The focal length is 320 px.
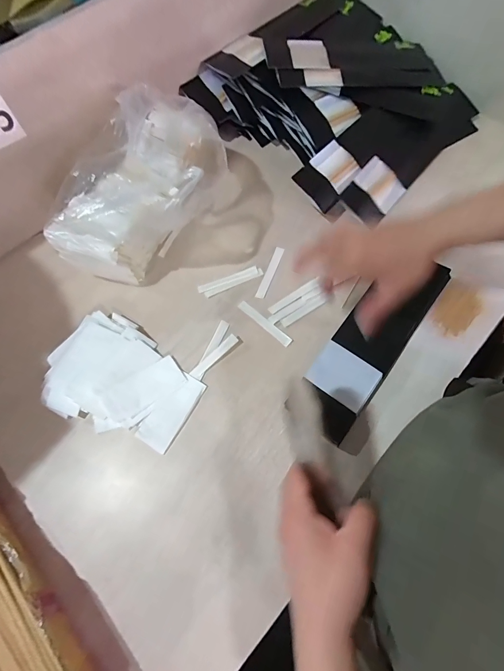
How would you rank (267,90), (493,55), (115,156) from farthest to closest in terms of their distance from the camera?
(493,55), (267,90), (115,156)

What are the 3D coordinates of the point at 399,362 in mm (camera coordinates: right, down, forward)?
(184, 33, 398)

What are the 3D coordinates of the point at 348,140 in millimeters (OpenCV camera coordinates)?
(172, -347, 568)

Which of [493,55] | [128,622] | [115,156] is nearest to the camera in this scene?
[128,622]

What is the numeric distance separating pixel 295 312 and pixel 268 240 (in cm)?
12.4

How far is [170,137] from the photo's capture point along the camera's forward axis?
0.474 m

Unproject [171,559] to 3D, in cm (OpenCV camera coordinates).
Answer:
(-8.8, 24.5, 35.0)

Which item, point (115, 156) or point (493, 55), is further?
point (493, 55)

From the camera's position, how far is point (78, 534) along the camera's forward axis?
1.184 feet

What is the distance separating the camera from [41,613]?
29.8 centimetres

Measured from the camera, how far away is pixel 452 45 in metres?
0.586

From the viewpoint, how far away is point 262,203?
0.514 metres

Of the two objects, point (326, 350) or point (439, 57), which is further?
point (439, 57)

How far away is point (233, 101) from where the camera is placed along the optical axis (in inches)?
21.27

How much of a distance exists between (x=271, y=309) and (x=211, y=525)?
27.6 centimetres

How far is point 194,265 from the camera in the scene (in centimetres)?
49.1

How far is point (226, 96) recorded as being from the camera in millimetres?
538

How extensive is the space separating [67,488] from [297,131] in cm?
61.6

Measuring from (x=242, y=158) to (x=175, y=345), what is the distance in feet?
1.171

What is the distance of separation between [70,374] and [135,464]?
0.453 feet

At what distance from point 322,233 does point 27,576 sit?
53.0 centimetres

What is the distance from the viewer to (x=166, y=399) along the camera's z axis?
41.4 centimetres
